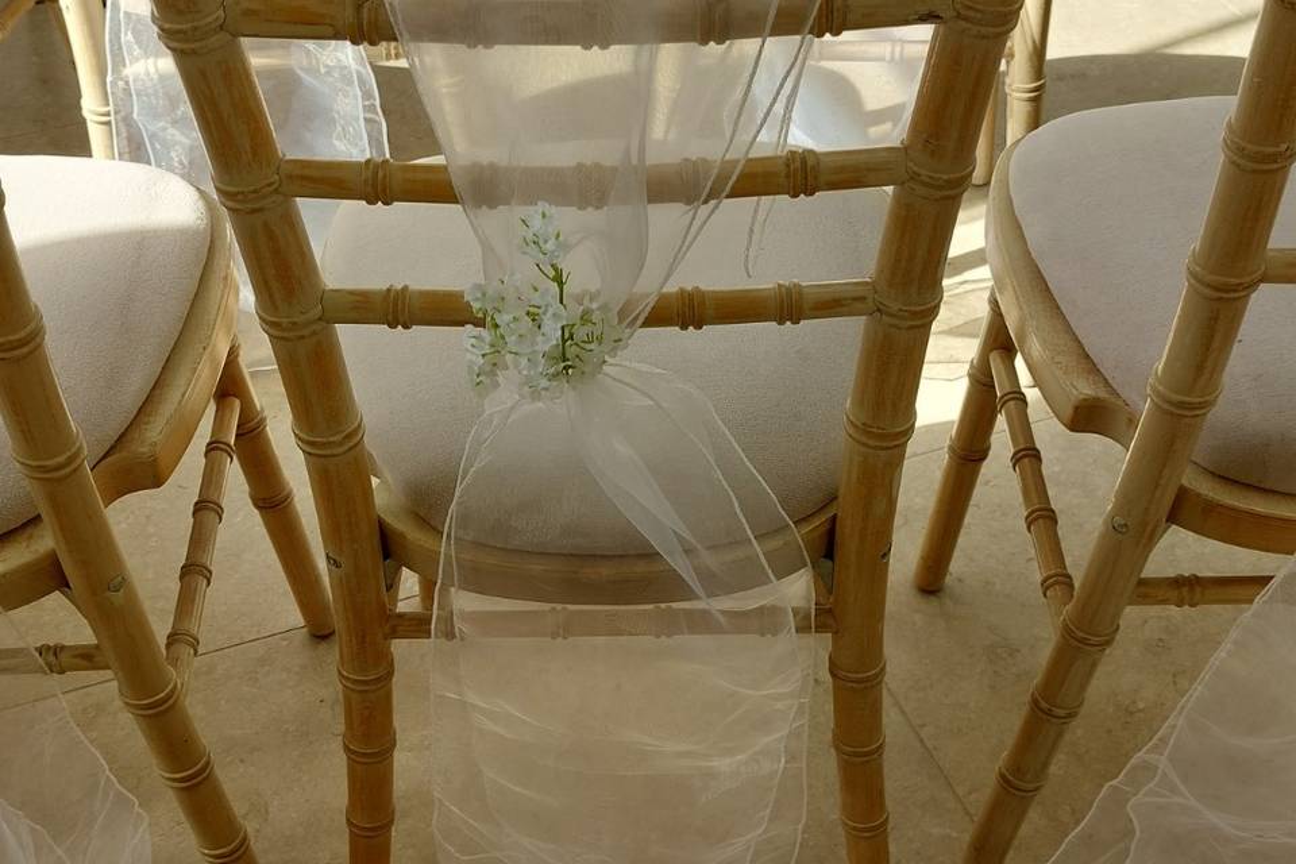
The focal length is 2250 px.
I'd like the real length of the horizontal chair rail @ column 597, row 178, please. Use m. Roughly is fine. 0.4
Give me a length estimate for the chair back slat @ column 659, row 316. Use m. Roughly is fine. 0.3
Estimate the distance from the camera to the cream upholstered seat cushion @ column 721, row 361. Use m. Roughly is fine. 1.5
